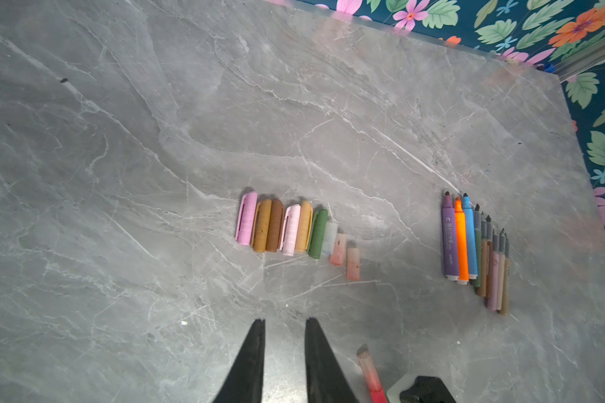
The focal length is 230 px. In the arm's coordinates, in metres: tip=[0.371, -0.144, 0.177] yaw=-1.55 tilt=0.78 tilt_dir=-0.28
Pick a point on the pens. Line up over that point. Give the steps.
Pens: pixel (473, 251)
Where the gripper would land: (242, 295)
Gap right in the image ≈ 0.337 m
Gap up in the image ≈ 0.047 m
Image right, in the arm's axes = (cos(yaw), sin(yaw)) = (cos(-1.55), sin(-1.55)) = (0.021, -1.000)
Image up, in the arm's axes = (-sin(yaw), cos(yaw)) = (1.000, 0.021)
Move = gap right × image right + gap up × image up = 0.337 × (0.021, -1.000) + 0.047 × (1.000, 0.021) = (0.054, -0.336) m
New position = tip + move = (0.371, -0.144) + (0.054, -0.336) = (0.425, -0.480) m
Distance to move = √(0.054² + (-0.336)²) = 0.340 m
Lined up to begin with (within 0.02 m)? 0.340 ≥ 0.02, so no
